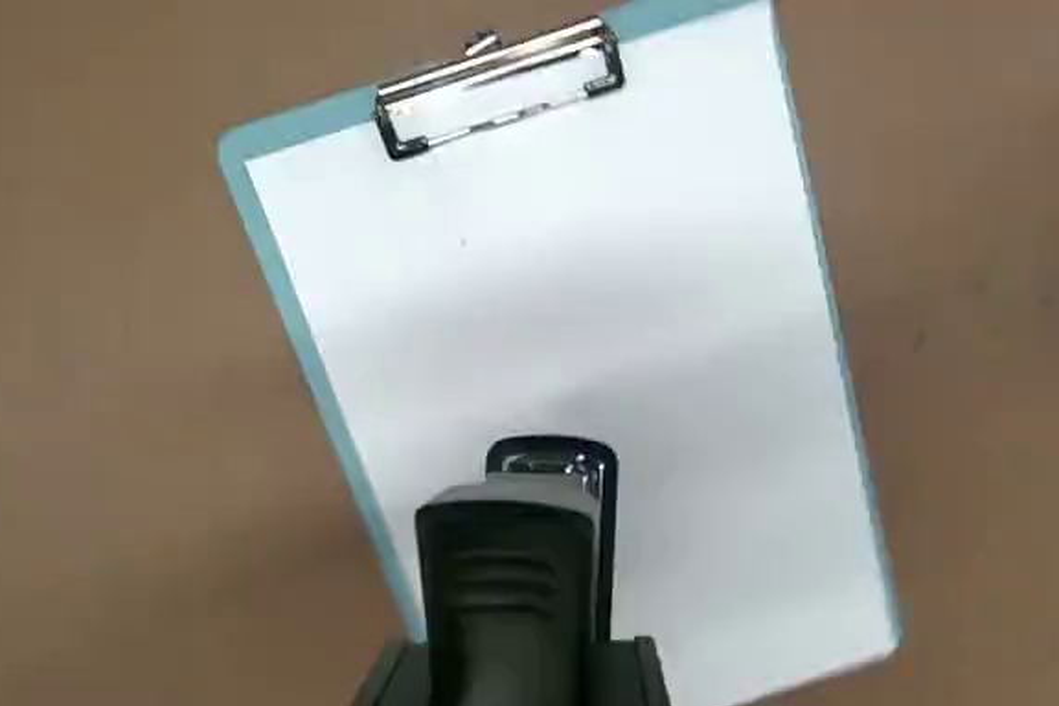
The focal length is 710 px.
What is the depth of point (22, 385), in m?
0.28
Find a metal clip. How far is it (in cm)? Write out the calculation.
Location: (427, 92)
Endpoints: (376, 117), (616, 40)
Span in the image = √((616 - 376)² + (117 - 40)²) = 252 px
Real span ≈ 9.5 cm
Distance = focal length · real span / span in the image = 710 · 9.5 / 252 = 26.8 cm
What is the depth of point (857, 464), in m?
0.32
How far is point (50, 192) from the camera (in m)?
0.27
